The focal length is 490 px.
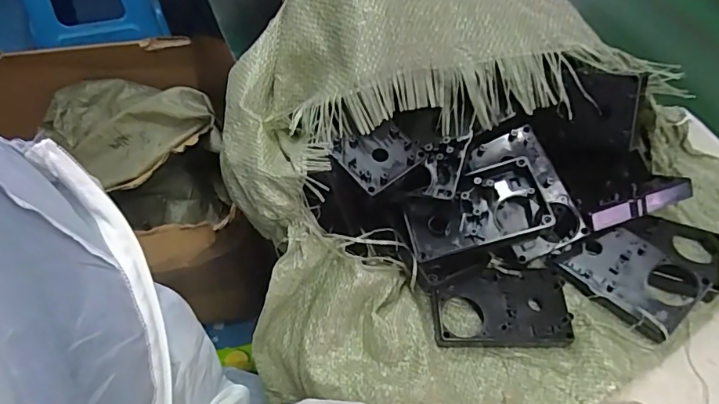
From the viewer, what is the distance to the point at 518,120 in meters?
0.412

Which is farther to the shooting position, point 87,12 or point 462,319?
point 87,12

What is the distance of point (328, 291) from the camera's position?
14.64 inches

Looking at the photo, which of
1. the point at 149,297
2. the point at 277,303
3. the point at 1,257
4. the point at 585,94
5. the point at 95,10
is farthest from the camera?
the point at 95,10

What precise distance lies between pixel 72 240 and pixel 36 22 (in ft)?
5.545

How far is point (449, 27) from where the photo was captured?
15.24 inches

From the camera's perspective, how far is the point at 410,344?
36.6 centimetres

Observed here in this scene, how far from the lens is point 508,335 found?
14.65 inches

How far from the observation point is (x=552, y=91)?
0.406 m

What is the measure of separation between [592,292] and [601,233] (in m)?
0.050

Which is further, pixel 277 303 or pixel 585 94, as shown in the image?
pixel 585 94

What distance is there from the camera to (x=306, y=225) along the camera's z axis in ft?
1.199

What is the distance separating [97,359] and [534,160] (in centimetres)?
34.1

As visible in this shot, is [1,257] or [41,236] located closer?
[1,257]

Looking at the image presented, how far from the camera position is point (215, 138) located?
3.447 feet

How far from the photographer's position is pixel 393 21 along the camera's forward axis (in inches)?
14.43

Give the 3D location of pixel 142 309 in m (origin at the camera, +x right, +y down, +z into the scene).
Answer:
(-0.123, 0.061, 0.273)

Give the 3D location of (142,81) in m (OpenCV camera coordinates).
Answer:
(-0.564, -0.315, 1.256)

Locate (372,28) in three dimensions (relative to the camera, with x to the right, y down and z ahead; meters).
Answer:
(0.009, -0.128, 0.365)

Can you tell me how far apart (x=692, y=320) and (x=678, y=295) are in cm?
2.4

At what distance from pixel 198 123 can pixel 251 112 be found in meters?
0.747

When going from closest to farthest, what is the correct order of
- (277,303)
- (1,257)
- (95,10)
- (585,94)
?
(1,257) < (277,303) < (585,94) < (95,10)

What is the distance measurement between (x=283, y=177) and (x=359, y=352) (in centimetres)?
14.5
